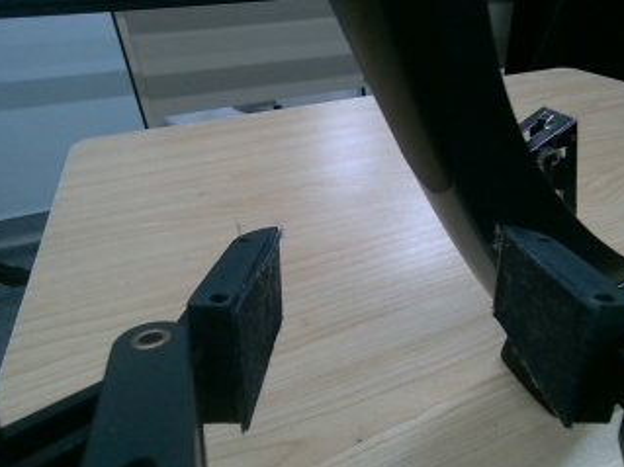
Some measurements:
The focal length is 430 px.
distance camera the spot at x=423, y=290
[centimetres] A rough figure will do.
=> 28 cm.
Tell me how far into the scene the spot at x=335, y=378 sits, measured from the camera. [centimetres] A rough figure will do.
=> 22 cm.
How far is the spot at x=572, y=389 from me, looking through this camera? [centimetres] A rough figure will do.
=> 7 cm.
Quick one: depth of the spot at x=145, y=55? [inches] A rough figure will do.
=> 53 in.
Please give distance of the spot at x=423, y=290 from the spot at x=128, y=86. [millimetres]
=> 1341 mm.
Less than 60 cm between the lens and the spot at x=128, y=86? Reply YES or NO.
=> NO.
